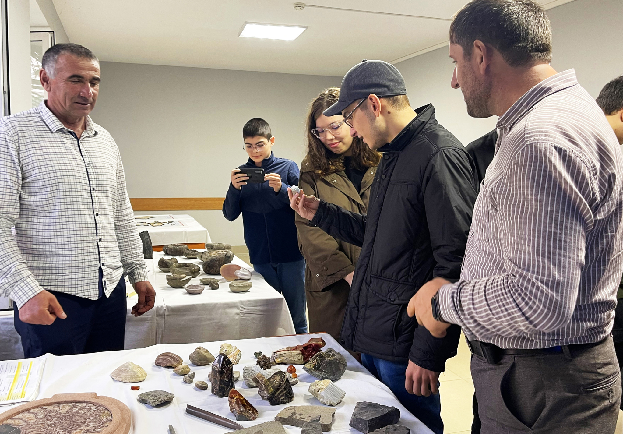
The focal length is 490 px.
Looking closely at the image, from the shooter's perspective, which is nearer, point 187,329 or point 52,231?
point 52,231

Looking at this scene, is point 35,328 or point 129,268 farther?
point 129,268

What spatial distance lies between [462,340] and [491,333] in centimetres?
378

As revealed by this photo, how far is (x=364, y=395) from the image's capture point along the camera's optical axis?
53.9 inches

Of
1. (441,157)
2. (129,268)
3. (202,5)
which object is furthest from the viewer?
(202,5)

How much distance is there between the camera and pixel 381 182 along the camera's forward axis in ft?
5.12

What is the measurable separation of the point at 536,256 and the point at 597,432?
46cm

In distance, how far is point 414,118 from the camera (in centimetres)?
150

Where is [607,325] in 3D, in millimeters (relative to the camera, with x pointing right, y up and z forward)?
(637, -232, 1038)

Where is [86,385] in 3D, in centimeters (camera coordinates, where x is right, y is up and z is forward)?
(-64, -48, 140)

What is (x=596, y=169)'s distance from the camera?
0.89 meters

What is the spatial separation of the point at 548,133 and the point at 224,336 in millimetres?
1844

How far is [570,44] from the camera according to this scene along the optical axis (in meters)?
4.52

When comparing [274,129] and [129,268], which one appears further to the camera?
[274,129]

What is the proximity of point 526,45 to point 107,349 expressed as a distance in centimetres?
177

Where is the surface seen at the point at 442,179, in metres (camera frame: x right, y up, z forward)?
(0.37, 0.11, 1.36)

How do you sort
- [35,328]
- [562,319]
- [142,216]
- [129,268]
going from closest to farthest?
1. [562,319]
2. [35,328]
3. [129,268]
4. [142,216]

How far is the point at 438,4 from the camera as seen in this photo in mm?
4705

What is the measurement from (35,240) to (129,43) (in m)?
5.46

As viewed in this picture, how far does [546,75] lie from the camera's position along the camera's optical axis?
1.04 meters

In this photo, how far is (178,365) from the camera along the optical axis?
5.07ft

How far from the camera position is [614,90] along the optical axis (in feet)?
7.52

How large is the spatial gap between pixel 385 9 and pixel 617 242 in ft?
14.7
